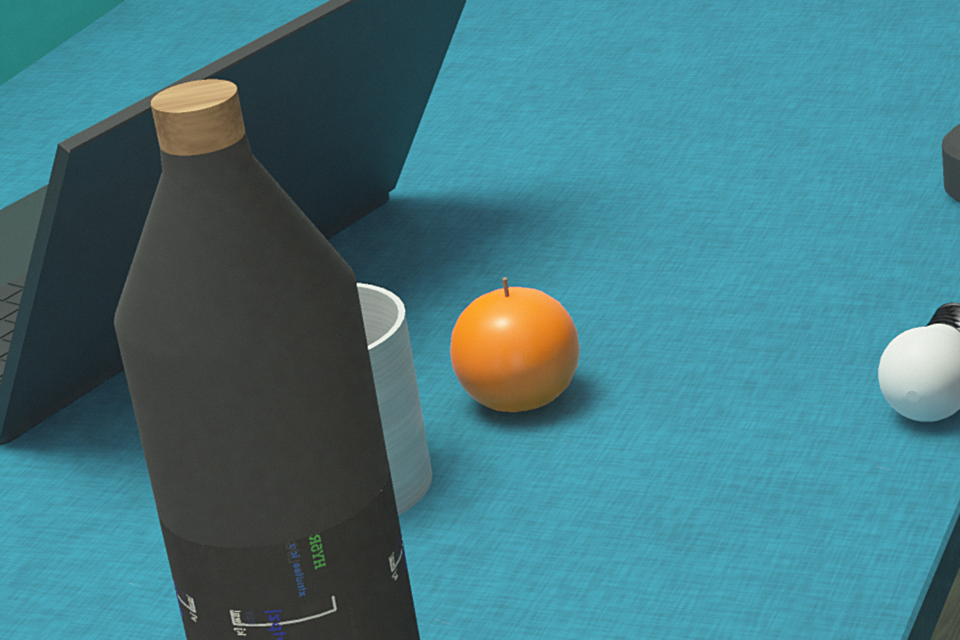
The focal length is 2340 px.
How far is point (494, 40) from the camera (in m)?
1.750
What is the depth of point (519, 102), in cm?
162.7
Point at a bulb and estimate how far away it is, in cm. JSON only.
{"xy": [925, 368], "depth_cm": 113.0}
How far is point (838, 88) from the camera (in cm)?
156.9
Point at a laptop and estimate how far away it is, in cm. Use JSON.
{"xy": [301, 124], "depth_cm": 131.7}
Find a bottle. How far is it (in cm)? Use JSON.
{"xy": [256, 398], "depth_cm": 80.9}
